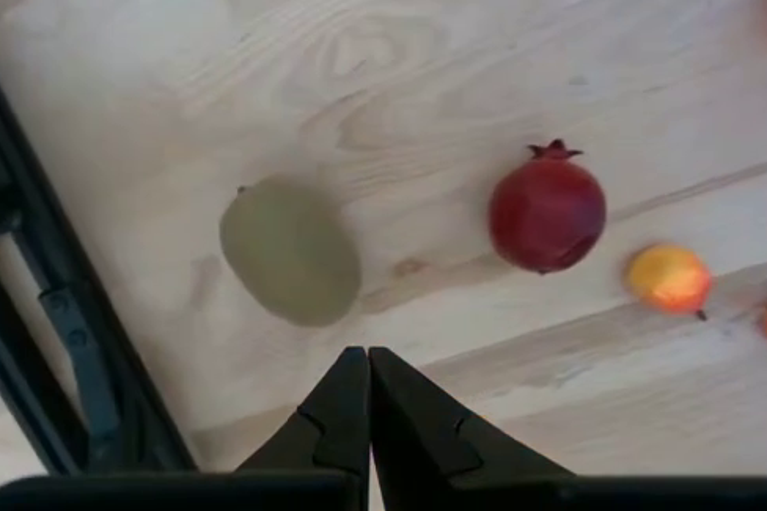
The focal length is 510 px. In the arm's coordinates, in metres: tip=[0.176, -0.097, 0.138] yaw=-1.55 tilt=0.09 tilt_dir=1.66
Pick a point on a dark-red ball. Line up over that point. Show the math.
Dark-red ball: pixel (546, 213)
Going straight down, the gripper lands at: (366, 213)
Gap right in the image ≈ 0.068 m
Gap up in the image ≈ 0.011 m
Image right, in the arm's axes = (cos(yaw), sin(yaw)) = (cos(-1.55), sin(-1.55)) = (0.021, -1.000)
Image up, in the arm's axes = (-sin(yaw), cos(yaw)) = (1.000, 0.021)
Move = gap right × image right + gap up × image up = 0.068 × (0.021, -1.000) + 0.011 × (1.000, 0.021) = (0.012, -0.068) m
Goal = tip + move = (0.176, -0.097) + (0.012, -0.068) = (0.188, -0.165) m
Distance to move = √(0.012² + (-0.068)²) = 0.069 m
Already lined up (within 0.02 m)? 0.069 ≥ 0.02, so no
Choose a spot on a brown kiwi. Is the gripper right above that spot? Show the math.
Brown kiwi: pixel (288, 250)
Going straight down, the gripper lands at: (366, 213)
Gap right in the image ≈ -0.030 m
Gap up in the image ≈ -0.005 m
Image right, in the arm's axes = (cos(yaw), sin(yaw)) = (cos(-1.55), sin(-1.55)) = (0.021, -1.000)
Image up, in the arm's axes = (-sin(yaw), cos(yaw)) = (1.000, 0.021)
Move = gap right × image right + gap up × image up = -0.030 × (0.021, -1.000) + (-0.005) × (1.000, 0.021) = (-0.006, 0.030) m
Goal = tip + move = (0.176, -0.097) + (-0.006, 0.030) = (0.170, -0.067) m
Distance to move = √((-0.006)² + 0.030²) = 0.031 m
Lined up (within 0.02 m)? 0.031 ≥ 0.02, so no
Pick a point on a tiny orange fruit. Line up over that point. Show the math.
Tiny orange fruit: pixel (667, 279)
Going straight down, the gripper lands at: (366, 213)
Gap right in the image ≈ 0.133 m
Gap up in the image ≈ -0.024 m
Image right, in the arm's axes = (cos(yaw), sin(yaw)) = (cos(-1.55), sin(-1.55)) = (0.021, -1.000)
Image up, in the arm's axes = (-sin(yaw), cos(yaw)) = (1.000, 0.021)
Move = gap right × image right + gap up × image up = 0.133 × (0.021, -1.000) + (-0.024) × (1.000, 0.021) = (-0.021, -0.134) m
Goal = tip + move = (0.176, -0.097) + (-0.021, -0.134) = (0.155, -0.231) m
Distance to move = √((-0.021)² + (-0.134)²) = 0.136 m
Already lined up (within 0.02 m)? 0.136 ≥ 0.02, so no
